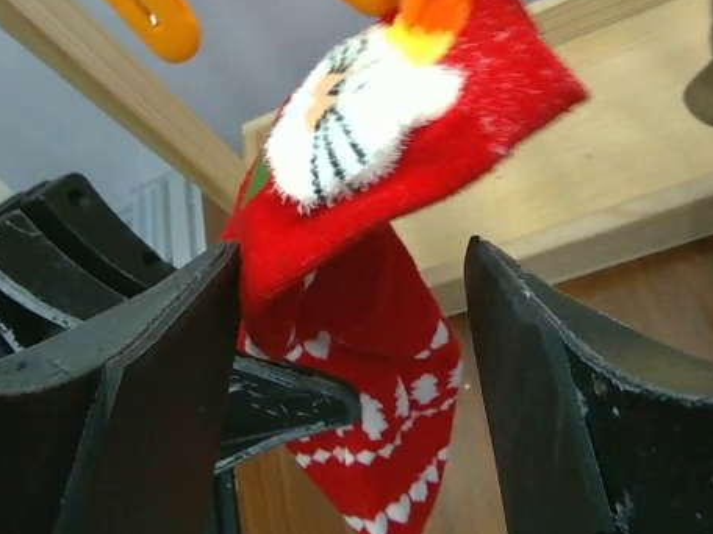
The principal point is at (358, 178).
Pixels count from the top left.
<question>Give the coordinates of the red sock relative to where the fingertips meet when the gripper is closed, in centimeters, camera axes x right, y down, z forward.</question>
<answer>(1.0, -3.0, -2.4)</answer>
